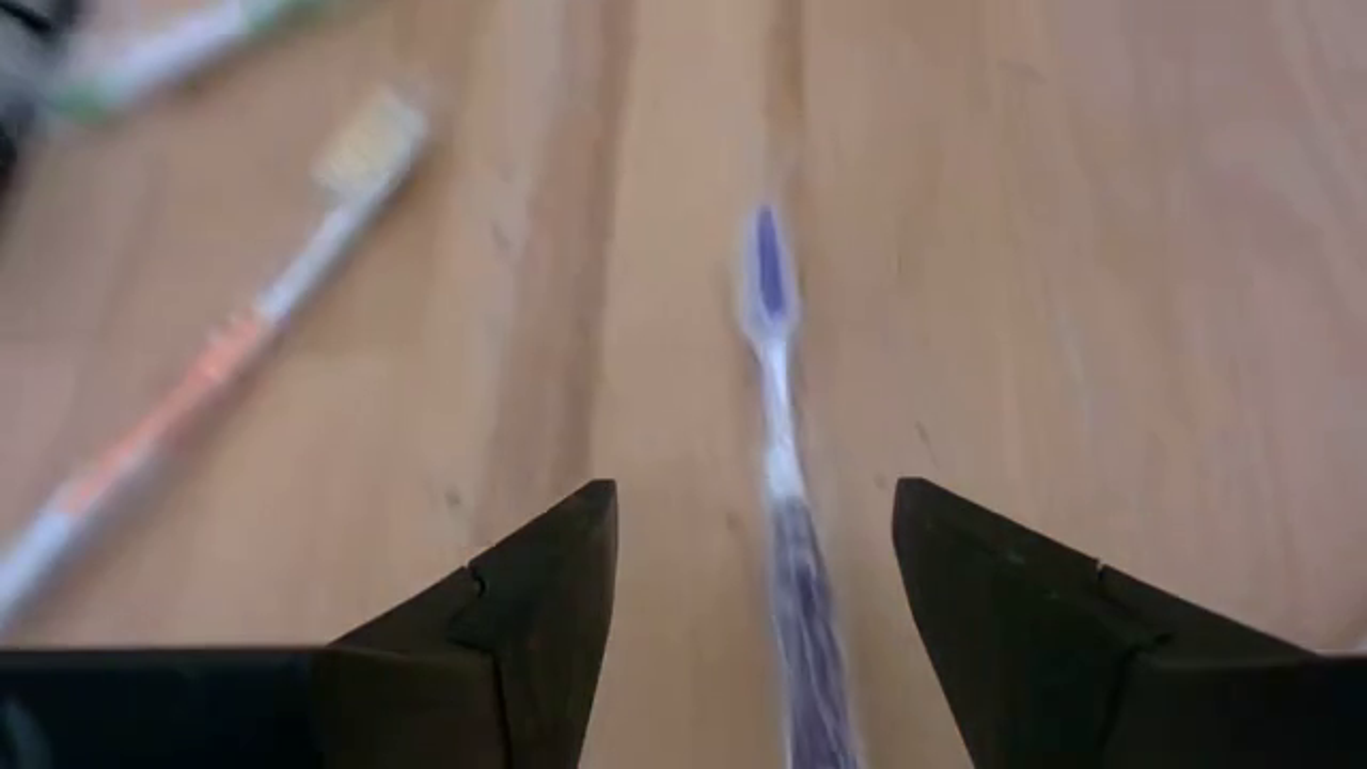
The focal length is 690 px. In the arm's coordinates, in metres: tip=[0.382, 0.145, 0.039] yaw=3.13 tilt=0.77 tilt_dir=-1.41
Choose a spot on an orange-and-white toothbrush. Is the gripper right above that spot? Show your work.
Orange-and-white toothbrush: at (203, 372)
Going straight down, the gripper lands at: (769, 549)
Error right in the picture ≈ -0.143 m
Error up in the picture ≈ 0.047 m
Picture right, in the arm's axes = (cos(yaw), sin(yaw)) = (cos(3.13), sin(3.13)) = (-1.000, 0.012)
Picture up, in the arm's axes = (-sin(yaw), cos(yaw)) = (-0.012, -1.000)
Move = error right × picture right + error up × picture up = -0.143 × (-1.000, 0.012) + 0.047 × (-0.012, -1.000) = (0.142, -0.049) m
Target = tip + move = (0.382, 0.145) + (0.142, -0.049) = (0.524, 0.096) m
Distance to move = √(0.142² + (-0.049)²) = 0.150 m
Lined up (within 0.02 m)? 0.150 ≥ 0.02, so no
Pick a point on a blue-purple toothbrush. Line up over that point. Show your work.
Blue-purple toothbrush: at (774, 406)
Going straight down, the gripper lands at: (769, 549)
Error right in the picture ≈ 0.003 m
Error up in the picture ≈ 0.032 m
Picture right, in the arm's axes = (cos(yaw), sin(yaw)) = (cos(3.13), sin(3.13)) = (-1.000, 0.012)
Picture up, in the arm's axes = (-sin(yaw), cos(yaw)) = (-0.012, -1.000)
Move = error right × picture right + error up × picture up = 0.003 × (-1.000, 0.012) + 0.032 × (-0.012, -1.000) = (-0.003, -0.032) m
Target = tip + move = (0.382, 0.145) + (-0.003, -0.032) = (0.379, 0.113) m
Distance to move = √((-0.003)² + (-0.032)²) = 0.032 m
Lined up already (within 0.02 m)? 0.032 ≥ 0.02, so no
